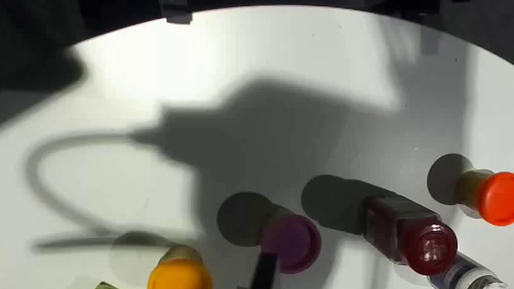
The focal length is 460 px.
The real-world width of the red-lidded jar located at x=407, y=233 is close to 0.06 metres.
